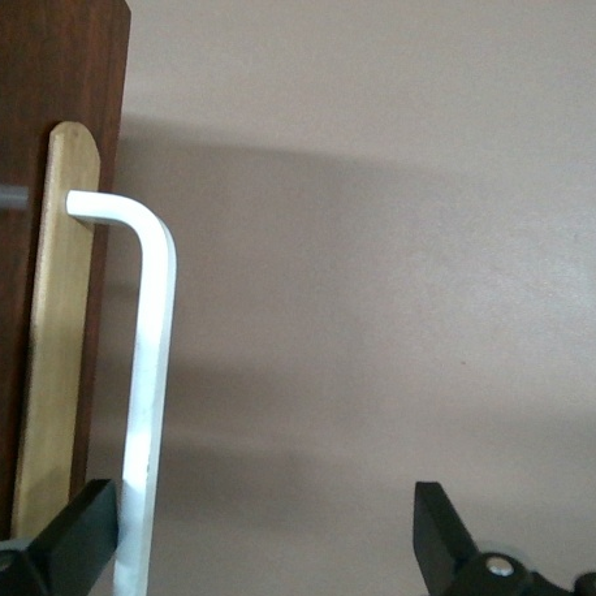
* **fingertip-to-white handle displacement:** 0.05m to the left, 0.10m up, 0.01m back
